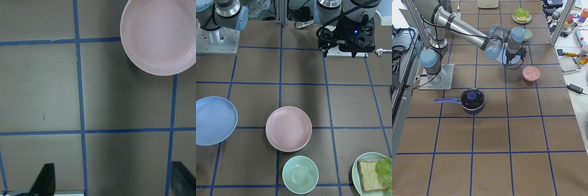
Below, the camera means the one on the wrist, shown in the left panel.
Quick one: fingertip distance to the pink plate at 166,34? The gap between the jaw tips and the pink plate at 166,34 is about 15.0 inches.
